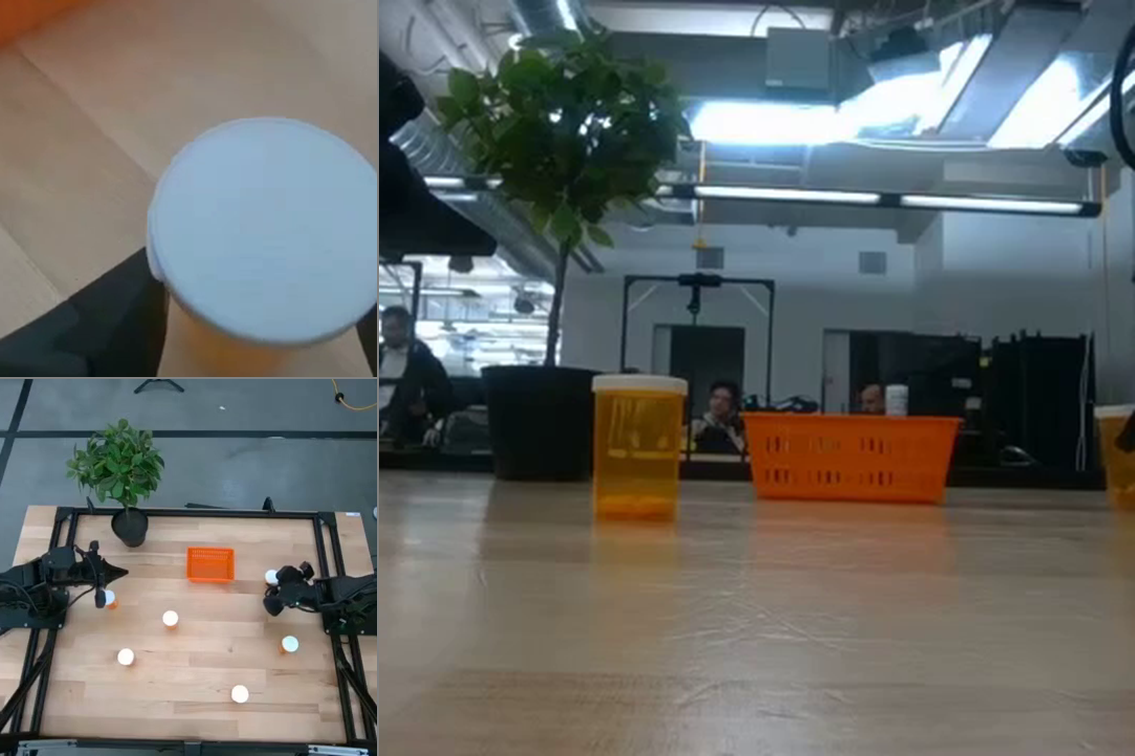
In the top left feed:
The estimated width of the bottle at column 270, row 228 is 5 cm.
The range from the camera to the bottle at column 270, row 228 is 9 cm.
